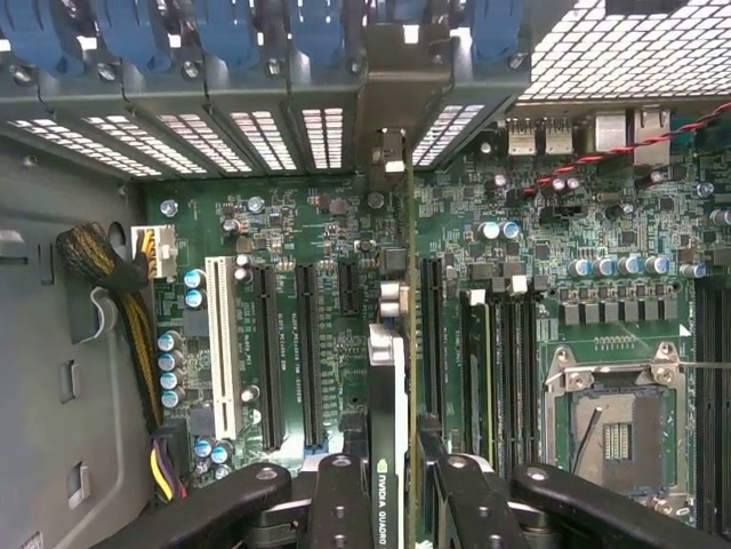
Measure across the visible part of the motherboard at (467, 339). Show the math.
Physical span ≈ 27.8 cm
Opposite edges: (160, 351), (706, 330)
Apparent span = √((706 − 160)² + (351 − 330)²) = 546 px
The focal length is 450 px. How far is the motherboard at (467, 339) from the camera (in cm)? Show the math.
Distance = focal length × physical span ÷ apparent span = 450 × 27.8 ÷ 546 = 22.9 cm
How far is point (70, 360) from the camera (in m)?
0.163
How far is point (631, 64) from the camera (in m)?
0.156
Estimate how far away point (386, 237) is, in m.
0.224
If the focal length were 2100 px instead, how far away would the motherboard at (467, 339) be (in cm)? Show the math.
Distance = focal length × physical span ÷ apparent span = 2100 × 27.8 ÷ 546 = 106.9 cm
